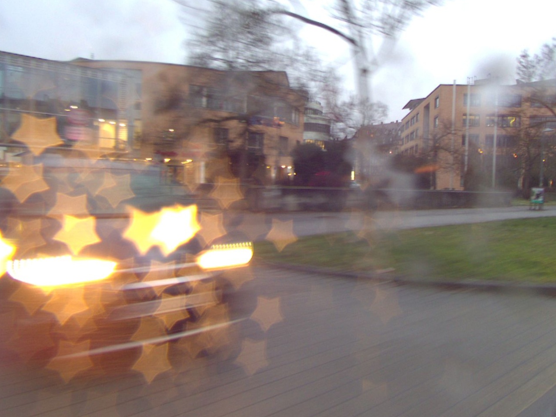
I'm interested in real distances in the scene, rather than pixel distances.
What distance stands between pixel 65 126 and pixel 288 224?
28.6 feet

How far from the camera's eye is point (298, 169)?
2649cm

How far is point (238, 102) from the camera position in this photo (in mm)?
20657

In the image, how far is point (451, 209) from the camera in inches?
784

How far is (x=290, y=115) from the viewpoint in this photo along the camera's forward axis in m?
21.1

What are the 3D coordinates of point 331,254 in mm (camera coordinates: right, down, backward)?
(894, 729, -7197)

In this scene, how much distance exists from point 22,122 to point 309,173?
15492 millimetres

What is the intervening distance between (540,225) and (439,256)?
8.49m

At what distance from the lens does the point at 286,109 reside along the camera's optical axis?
19.5 m

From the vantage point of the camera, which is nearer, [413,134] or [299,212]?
[299,212]

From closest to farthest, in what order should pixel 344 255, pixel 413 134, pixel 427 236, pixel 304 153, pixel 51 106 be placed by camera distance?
pixel 344 255 < pixel 427 236 < pixel 51 106 < pixel 304 153 < pixel 413 134

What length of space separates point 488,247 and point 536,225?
6258mm

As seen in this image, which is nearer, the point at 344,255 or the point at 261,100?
the point at 344,255

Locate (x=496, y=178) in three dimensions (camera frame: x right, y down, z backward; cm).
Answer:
(1869, -250, -3594)

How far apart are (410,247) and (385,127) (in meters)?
18.8

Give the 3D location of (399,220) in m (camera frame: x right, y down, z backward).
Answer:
(3.83, 0.36, -13.44)

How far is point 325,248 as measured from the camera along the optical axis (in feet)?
25.3

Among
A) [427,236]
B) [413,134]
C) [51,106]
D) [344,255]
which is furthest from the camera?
[413,134]

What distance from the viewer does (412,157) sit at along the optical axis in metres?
31.7

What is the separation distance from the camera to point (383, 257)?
7.04m

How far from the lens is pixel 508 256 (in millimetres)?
7525

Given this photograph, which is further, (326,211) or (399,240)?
(326,211)

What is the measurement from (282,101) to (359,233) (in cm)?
1232
